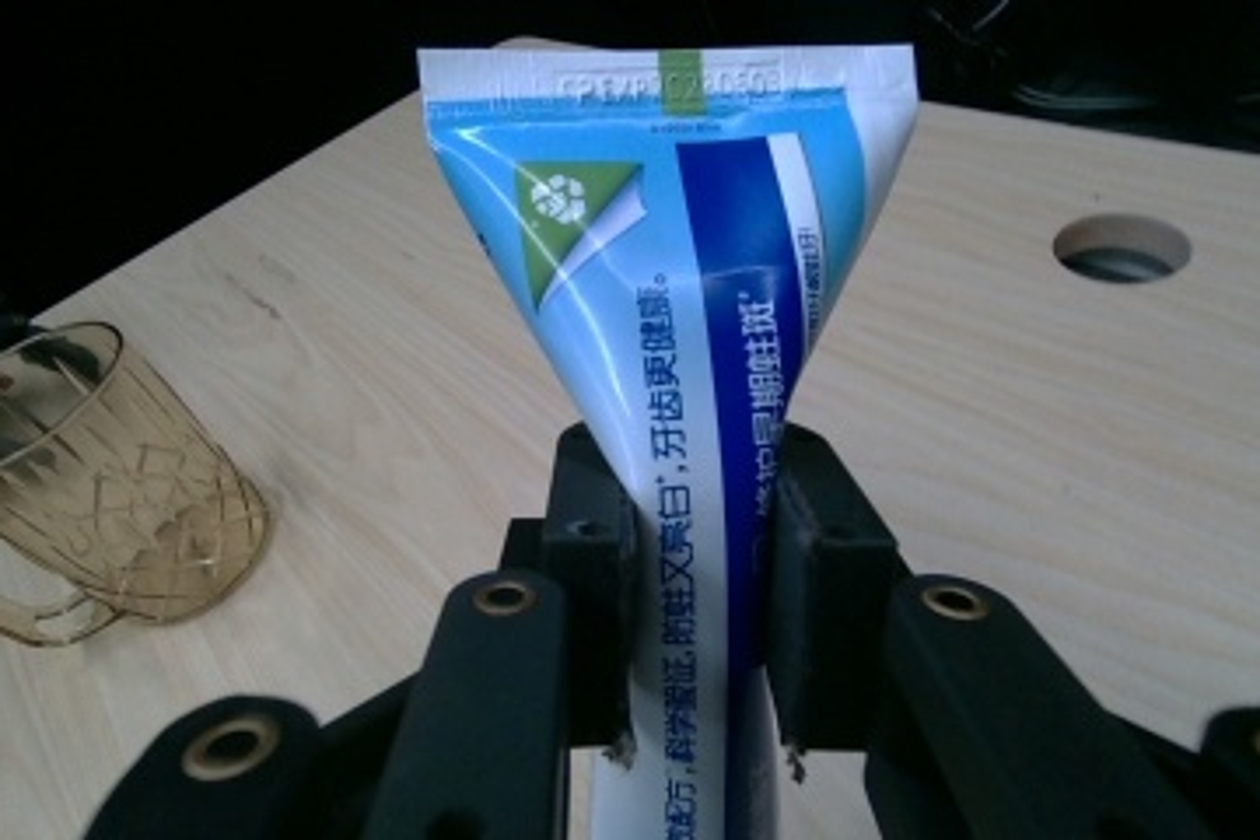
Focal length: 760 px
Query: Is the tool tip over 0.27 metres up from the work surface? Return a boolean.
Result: False.
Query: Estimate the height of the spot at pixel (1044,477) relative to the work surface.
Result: 0.000 metres.
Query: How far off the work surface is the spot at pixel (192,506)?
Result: 0.040 metres.
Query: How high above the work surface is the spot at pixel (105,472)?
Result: 0.079 metres.
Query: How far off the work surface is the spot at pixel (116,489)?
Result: 0.070 metres.
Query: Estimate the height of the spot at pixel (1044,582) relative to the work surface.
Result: 0.000 metres.
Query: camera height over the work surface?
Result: 0.229 metres.
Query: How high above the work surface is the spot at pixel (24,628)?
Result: 0.023 metres.
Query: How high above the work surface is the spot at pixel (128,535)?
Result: 0.050 metres.
